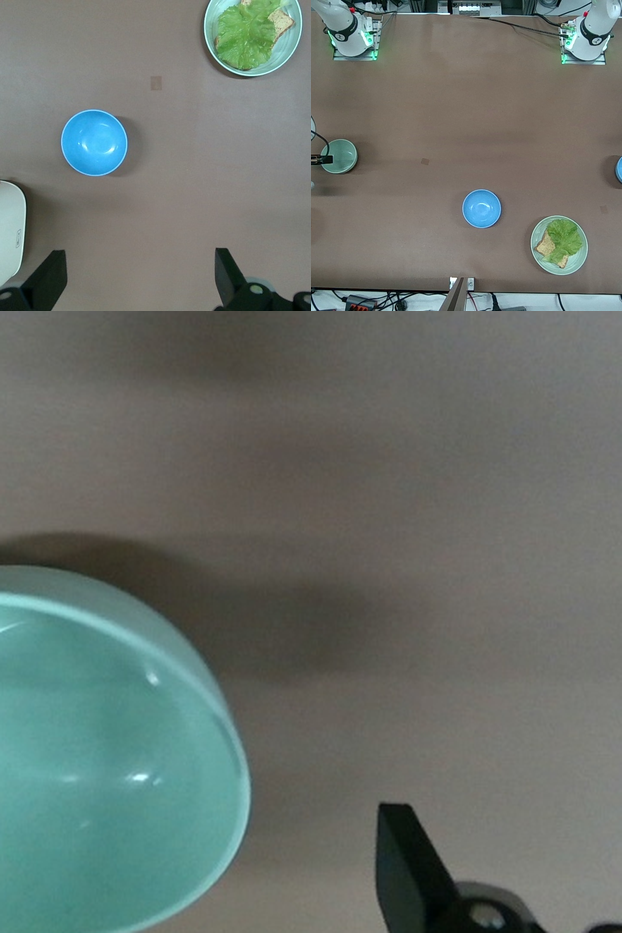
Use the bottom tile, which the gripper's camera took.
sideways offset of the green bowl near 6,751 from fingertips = left 0.068m
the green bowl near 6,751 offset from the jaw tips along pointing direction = 0.069m
